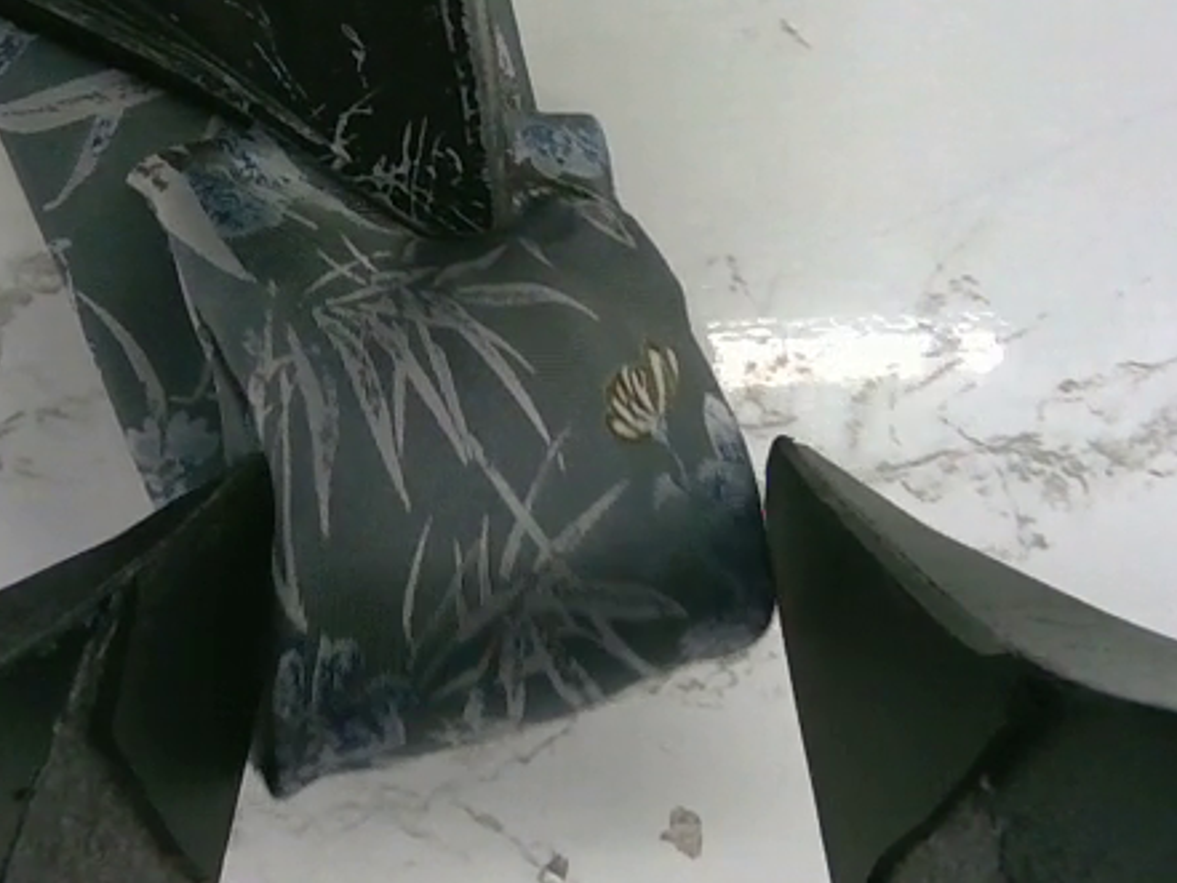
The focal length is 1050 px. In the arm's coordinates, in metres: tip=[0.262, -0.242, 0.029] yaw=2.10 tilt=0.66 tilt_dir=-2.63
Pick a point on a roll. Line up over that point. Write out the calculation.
Roll: pixel (471, 422)
Where the gripper would land: (524, 473)
Error right in the image ≈ -0.007 m
Error up in the image ≈ 0.014 m
Image right, in the arm's axes = (cos(yaw), sin(yaw)) = (cos(2.10), sin(2.10)) = (-0.505, 0.863)
Image up, in the arm's axes = (-sin(yaw), cos(yaw)) = (-0.863, -0.505)
Move = error right × image right + error up × image up = -0.007 × (-0.505, 0.863) + 0.014 × (-0.863, -0.505) = (-0.009, -0.013) m
New position = tip + move = (0.262, -0.242) + (-0.009, -0.013) = (0.253, -0.255) m
Distance to move = √((-0.009)² + (-0.013)²) = 0.016 m
Lined up already (within 0.02 m)? 0.016 < 0.02, so yes
